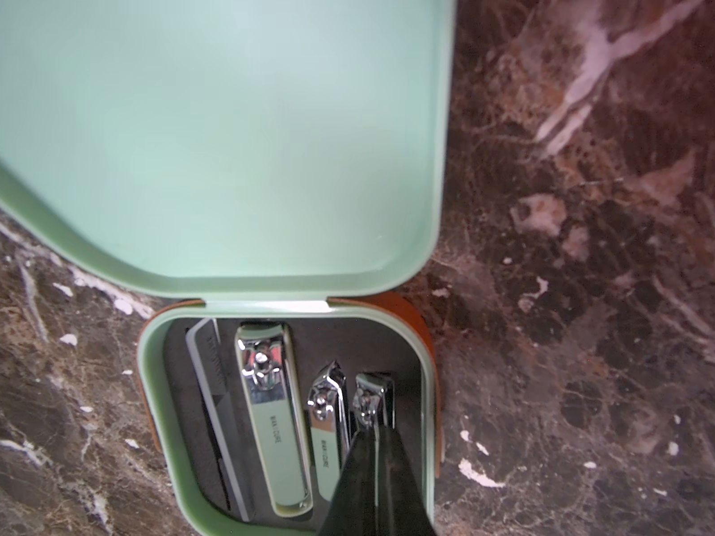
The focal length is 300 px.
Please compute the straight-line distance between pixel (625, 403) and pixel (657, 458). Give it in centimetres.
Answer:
2.8cm.
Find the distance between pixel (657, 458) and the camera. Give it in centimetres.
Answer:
10.8cm.
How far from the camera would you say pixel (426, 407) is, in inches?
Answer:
4.1in.
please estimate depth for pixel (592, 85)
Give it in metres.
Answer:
0.084m.
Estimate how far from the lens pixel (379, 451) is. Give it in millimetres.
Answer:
82mm.
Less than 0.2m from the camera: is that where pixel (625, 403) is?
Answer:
Yes.
